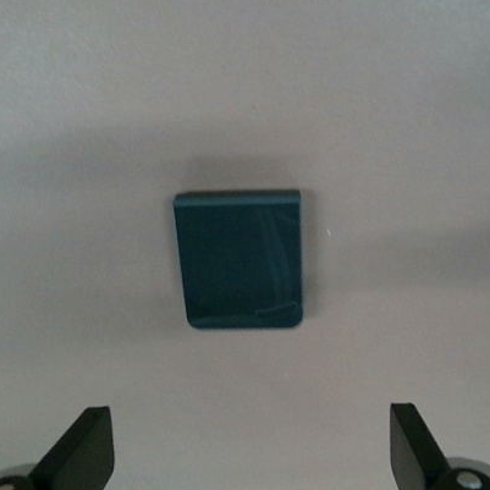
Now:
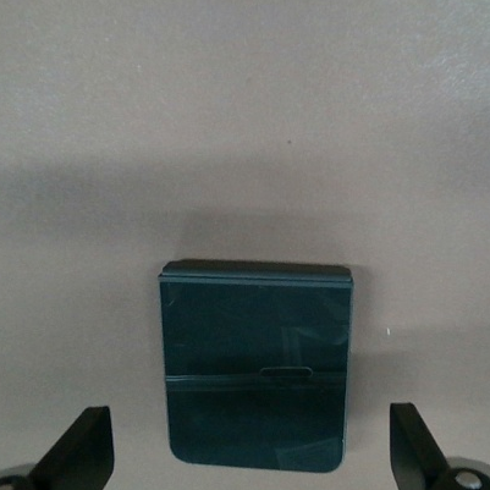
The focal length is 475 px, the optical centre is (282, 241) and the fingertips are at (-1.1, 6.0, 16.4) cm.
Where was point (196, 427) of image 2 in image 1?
[204, 303]
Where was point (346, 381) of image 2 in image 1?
[301, 268]
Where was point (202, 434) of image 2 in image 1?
[208, 307]
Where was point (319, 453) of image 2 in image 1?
[287, 314]
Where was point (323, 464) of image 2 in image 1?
[290, 322]
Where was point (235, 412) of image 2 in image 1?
[229, 291]
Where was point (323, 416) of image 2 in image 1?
[288, 289]
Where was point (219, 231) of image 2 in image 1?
[210, 170]
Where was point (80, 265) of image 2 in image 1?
[113, 202]
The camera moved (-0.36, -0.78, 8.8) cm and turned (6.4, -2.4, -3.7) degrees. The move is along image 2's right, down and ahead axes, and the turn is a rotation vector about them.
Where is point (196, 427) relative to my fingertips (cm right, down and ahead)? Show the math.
Match in image 1: (204, 303)
Lens distortion: small
Corrected for the turn = (204, 303) rotated by (-6.4, 2.4, 3.7) degrees = (217, 353)
Shift in y = 353 − 427 = -74 px
Pixels from centre = 353 − 241 = 112 px
Depth = (focal length × move down − pixels from centre × move ahead) ÷ shift = (475 × (-0.78) − 112 × 8.8) ÷ (-74) = (-370.5 − 985.6) ÷ (-74) = -1356.1 ÷ (-74) = 18.3 cm
Right of the camera = (x − centre x) × depth ÷ focal length = (196 − 282) × 18.3 ÷ 475 = -3.3 cm
Down from the camera = (y − centre y) × depth ÷ focal length = (427 − 241) × 18.3 ÷ 475 = 7.2 cm
Offset = (right, down, depth) − fingertips = (-3.3, 7.2, 18.3) − (-1.1, 6.0, 16.4) = (-2.2, 1.2, 1.9) cm
Between the fingers? no
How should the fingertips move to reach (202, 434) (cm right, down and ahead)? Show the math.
Match in image 1: (208, 307)
Lens distortion: small
Corrected for the turn = (208, 307) rotated by (-6.4, 2.4, 3.7) degrees = (221, 357)
Shift in y = 357 − 434 = -77 px
Pixels from centre = 357 − 241 = 116 px
Depth = (focal length × move down − pixels from centre × move ahead) ÷ shift = (475 × (-0.78) − 116 × 8.8) ÷ (-77) = (-370.5 − 1020.8) ÷ (-77) = -1391.3 ÷ (-77) = 18.1 cm
Right of the camera = (x − centre x) × depth ÷ focal length = (202 − 282) × 18.1 ÷ 475 = -3.0 cm
Down from the camera = (y − centre y) × depth ÷ focal length = (434 − 241) × 18.1 ÷ 475 = 7.4 cm
Offset = (right, down, depth) − fingertips = (-3.0, 7.4, 18.1) − (-1.1, 6.0, 16.4) = (-1.9, 1.4, 1.7) cm
Between the fingers? no
